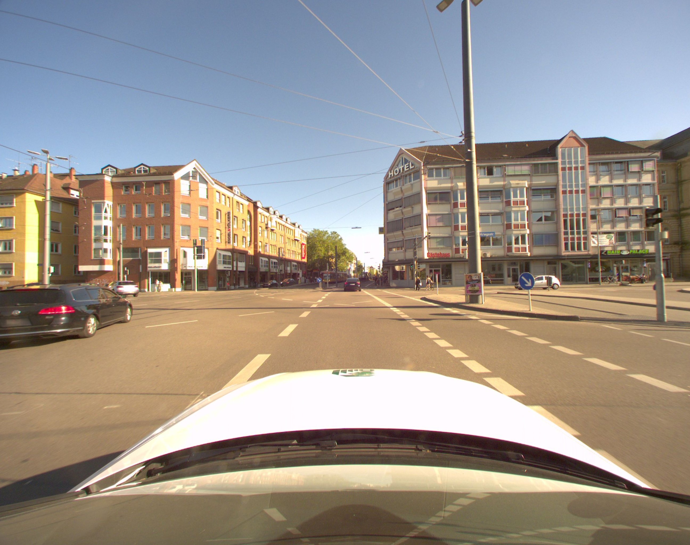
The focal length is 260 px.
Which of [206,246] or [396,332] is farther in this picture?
[206,246]

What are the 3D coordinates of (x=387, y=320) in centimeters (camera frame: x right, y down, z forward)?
(121, 157, 836)

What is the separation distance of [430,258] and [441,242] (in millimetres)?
2794

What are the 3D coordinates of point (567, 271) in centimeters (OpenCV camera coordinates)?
(2965, -1, 3514)

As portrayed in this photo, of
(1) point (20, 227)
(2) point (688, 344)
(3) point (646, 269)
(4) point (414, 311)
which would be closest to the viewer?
(2) point (688, 344)

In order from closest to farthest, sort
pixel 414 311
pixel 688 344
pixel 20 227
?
pixel 688 344
pixel 414 311
pixel 20 227

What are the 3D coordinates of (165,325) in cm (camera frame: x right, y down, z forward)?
(-626, 182, 878)

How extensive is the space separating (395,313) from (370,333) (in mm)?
3502

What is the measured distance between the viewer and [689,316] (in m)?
7.86

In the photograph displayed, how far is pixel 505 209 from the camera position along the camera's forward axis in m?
33.8

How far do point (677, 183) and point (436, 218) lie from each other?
32377mm

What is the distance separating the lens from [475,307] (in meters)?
10.0

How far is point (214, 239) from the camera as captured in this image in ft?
135

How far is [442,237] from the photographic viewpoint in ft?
111

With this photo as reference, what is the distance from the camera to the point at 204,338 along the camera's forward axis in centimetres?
658

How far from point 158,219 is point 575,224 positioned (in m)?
58.2

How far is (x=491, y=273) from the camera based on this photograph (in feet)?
130

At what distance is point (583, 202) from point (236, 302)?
4180cm

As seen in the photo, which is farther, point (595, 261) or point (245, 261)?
point (245, 261)

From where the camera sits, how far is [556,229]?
33.4m

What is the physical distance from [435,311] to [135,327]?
1047 cm

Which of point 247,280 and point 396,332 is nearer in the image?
point 396,332

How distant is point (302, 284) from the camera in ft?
178
